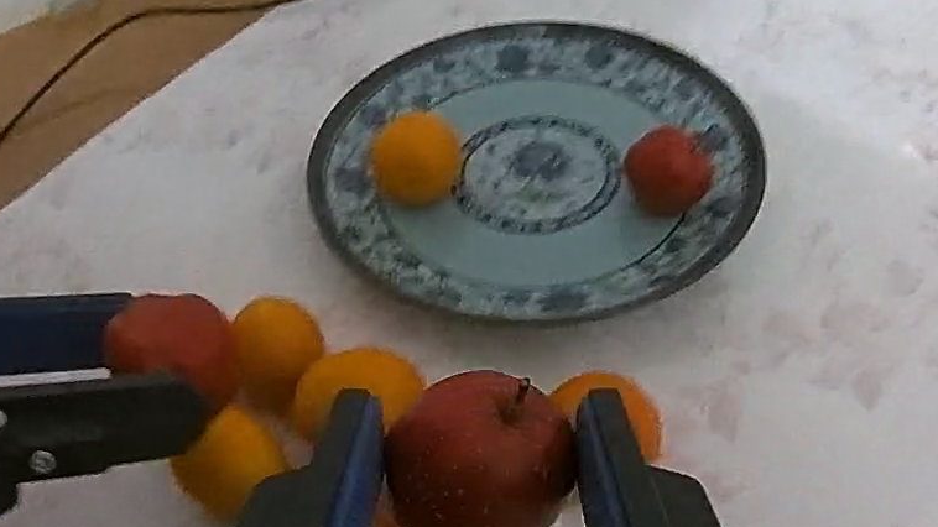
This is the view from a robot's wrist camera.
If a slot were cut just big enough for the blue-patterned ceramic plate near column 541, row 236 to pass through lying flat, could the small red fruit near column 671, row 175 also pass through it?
yes
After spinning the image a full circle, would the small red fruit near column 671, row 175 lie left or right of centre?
right
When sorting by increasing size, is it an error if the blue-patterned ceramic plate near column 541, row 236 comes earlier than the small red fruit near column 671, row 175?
yes
